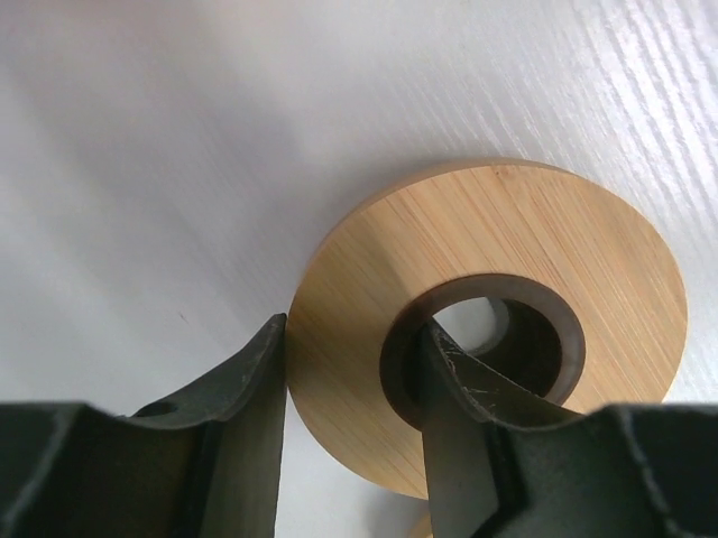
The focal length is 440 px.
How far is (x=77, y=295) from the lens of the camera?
0.561 feet

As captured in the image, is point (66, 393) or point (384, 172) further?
point (66, 393)

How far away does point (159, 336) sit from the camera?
0.17 metres

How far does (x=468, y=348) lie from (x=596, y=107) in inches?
3.47

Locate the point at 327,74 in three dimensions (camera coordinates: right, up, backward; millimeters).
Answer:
(-11, 60, -133)

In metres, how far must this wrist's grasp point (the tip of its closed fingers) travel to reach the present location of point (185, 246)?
0.07

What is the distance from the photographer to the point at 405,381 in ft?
0.45

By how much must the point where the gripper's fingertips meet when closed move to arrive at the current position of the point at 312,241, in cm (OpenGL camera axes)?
(-1.6, 2.8, -0.3)

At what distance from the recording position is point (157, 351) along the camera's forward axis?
0.578ft

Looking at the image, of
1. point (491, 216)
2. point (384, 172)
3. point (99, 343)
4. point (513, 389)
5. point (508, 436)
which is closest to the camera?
point (508, 436)

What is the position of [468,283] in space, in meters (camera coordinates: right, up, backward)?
(0.030, -0.003, -0.126)

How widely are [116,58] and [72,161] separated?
40 mm

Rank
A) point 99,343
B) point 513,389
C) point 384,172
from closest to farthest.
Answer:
point 513,389
point 384,172
point 99,343

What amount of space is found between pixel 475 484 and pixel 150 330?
0.14 meters

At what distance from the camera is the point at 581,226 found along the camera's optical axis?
12.1 centimetres

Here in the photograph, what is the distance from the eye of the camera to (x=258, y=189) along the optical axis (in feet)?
0.48

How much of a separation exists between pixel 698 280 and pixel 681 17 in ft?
0.26

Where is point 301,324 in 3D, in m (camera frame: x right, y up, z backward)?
(-0.019, -0.016, -0.132)

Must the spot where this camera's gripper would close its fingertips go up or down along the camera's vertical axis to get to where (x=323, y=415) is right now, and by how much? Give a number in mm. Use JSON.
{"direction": "down", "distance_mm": 29}

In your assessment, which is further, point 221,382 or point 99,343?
point 99,343

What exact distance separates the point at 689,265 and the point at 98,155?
202mm

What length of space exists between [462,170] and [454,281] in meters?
0.03

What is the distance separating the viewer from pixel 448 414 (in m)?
0.10

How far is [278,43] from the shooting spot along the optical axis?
0.13 meters

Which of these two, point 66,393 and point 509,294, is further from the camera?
point 66,393

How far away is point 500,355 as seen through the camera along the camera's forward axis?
0.509 feet

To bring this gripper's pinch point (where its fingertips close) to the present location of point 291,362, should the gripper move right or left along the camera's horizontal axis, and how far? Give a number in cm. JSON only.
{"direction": "left", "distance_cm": 2.0}
